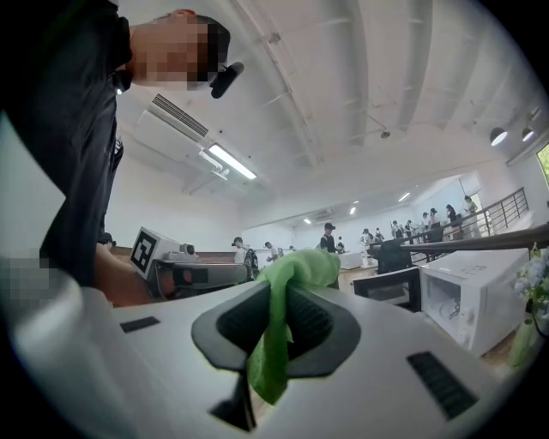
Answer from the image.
**camera to point (x=293, y=124) distance pls
In m, please. Return JSON.**
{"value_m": 2.03}

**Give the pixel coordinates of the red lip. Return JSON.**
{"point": null}

**From where the camera stands, is the green cloth or point (x=190, y=133) closer? Return JSON.**
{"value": "green cloth"}

